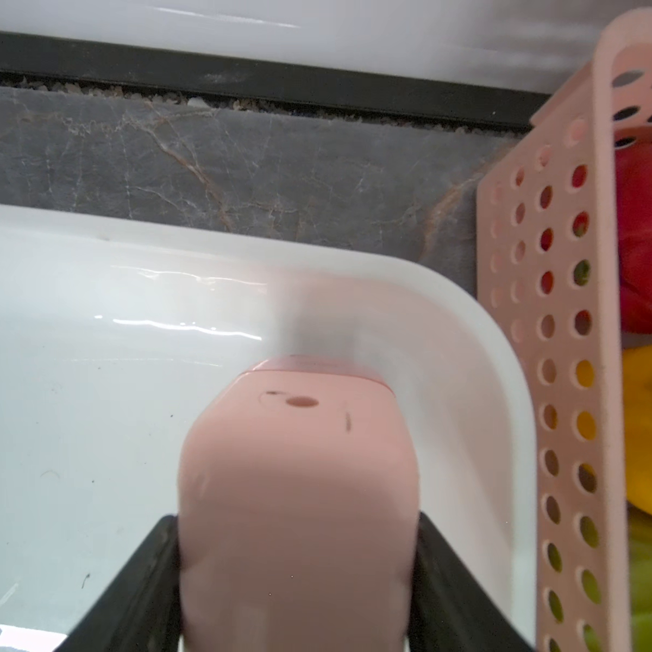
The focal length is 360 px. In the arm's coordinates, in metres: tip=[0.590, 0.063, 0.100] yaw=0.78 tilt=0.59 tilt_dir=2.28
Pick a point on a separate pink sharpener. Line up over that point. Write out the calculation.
Separate pink sharpener: pixel (299, 460)
Spot straight below the gripper: (292, 532)
Offset right in the image: about 0.000 m
Offset up in the image: about 0.023 m
Image right, in the arm's axes = (cos(yaw), sin(yaw)) = (cos(0.78), sin(0.78)) = (0.711, 0.703)
Image up, in the arm's axes = (-sin(yaw), cos(yaw)) = (-0.703, 0.711)
Move = offset right * image right + offset up * image up = 0.000 * (0.711, 0.703) + 0.023 * (-0.703, 0.711) = (-0.016, 0.016) m
New position = tip + move = (0.590, 0.063) + (-0.016, 0.016) = (0.574, 0.079) m
Distance to move = sqrt((-0.016)^2 + 0.016^2) = 0.023 m
Lined up to begin with (within 0.02 m)? 0.023 >= 0.02, so no
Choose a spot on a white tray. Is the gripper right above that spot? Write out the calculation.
White tray: pixel (10, 351)
Spot straight below the gripper: (292, 532)
Offset right in the image: about -0.129 m
Offset up in the image: about 0.046 m
Image right, in the arm's axes = (cos(yaw), sin(yaw)) = (cos(0.78), sin(0.78)) = (0.711, 0.703)
Image up, in the arm's axes = (-sin(yaw), cos(yaw)) = (-0.703, 0.711)
Move = offset right * image right + offset up * image up = -0.129 * (0.711, 0.703) + 0.046 * (-0.703, 0.711) = (-0.124, -0.058) m
New position = tip + move = (0.590, 0.063) + (-0.124, -0.058) = (0.466, 0.005) m
Distance to move = sqrt((-0.124)^2 + (-0.058)^2) = 0.137 m
Lined up (within 0.02 m)? 0.137 >= 0.02, so no
